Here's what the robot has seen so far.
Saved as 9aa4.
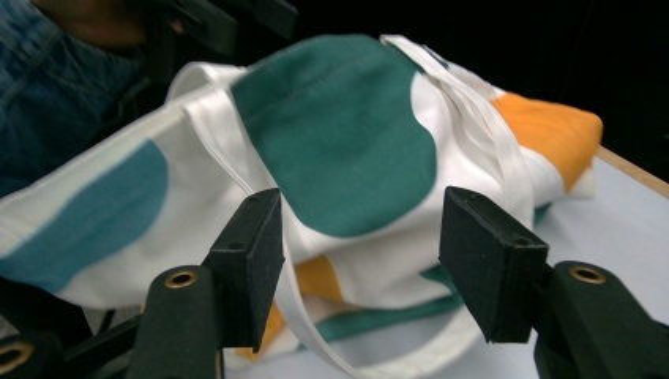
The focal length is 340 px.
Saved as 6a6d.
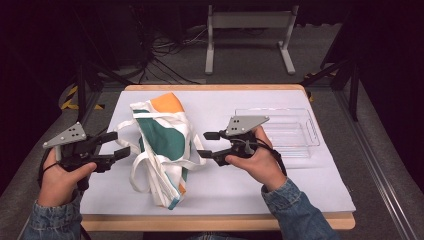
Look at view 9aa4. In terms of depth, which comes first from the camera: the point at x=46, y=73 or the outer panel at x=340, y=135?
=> the outer panel at x=340, y=135
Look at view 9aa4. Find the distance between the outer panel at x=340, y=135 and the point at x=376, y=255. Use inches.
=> 3.1 inches
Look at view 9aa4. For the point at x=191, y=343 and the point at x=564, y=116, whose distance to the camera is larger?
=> the point at x=564, y=116
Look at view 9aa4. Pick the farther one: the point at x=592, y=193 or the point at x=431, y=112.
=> the point at x=592, y=193
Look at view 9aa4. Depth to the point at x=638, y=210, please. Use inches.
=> 13.8 inches
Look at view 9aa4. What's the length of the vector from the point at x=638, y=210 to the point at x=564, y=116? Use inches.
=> 6.4 inches
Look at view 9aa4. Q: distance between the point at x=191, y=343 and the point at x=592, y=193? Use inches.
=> 13.5 inches
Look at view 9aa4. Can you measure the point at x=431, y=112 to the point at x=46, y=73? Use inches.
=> 13.1 inches
